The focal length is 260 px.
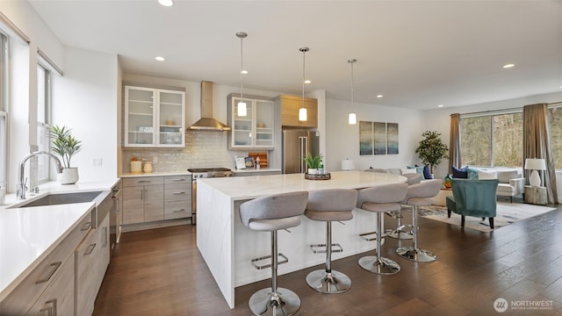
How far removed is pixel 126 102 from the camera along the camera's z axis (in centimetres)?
428

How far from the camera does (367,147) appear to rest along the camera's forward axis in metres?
7.60

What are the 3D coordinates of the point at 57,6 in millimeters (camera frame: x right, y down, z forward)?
(-2174, -1474, 2508)

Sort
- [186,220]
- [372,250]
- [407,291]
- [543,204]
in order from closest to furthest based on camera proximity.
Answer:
[407,291]
[372,250]
[186,220]
[543,204]

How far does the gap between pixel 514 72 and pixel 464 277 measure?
13.4 feet

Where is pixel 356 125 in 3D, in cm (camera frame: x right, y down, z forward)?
(216, -92, 742)

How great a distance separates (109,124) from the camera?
360 cm

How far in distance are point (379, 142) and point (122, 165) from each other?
6736 mm

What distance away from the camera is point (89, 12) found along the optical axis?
2.60 metres

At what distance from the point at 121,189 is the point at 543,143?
357 inches

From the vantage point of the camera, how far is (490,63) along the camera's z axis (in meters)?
4.10

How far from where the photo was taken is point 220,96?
5.32 meters

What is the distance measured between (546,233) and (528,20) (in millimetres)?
3175

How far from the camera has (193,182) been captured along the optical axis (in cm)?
444

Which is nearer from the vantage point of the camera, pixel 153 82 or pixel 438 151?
pixel 153 82

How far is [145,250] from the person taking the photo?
3311mm

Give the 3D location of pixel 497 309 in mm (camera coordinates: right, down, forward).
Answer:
(1744, 1220, 2076)

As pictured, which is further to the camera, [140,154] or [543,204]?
[543,204]

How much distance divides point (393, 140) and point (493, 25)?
551 cm

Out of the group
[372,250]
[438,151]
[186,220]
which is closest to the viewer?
[372,250]

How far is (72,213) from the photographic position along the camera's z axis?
1.60m

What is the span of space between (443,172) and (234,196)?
8.59 meters

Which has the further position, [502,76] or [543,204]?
[543,204]
